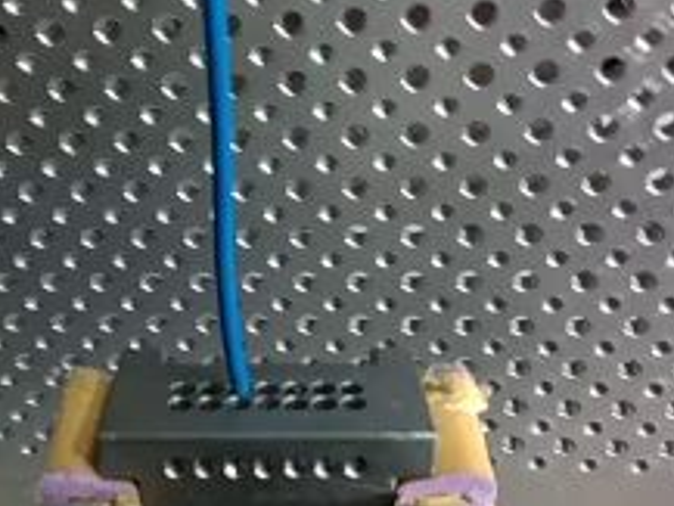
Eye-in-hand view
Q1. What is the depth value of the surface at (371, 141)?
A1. about 32.2 centimetres

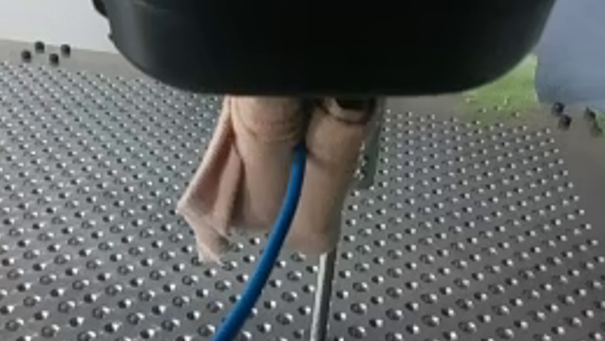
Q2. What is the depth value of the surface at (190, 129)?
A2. about 60.0 centimetres

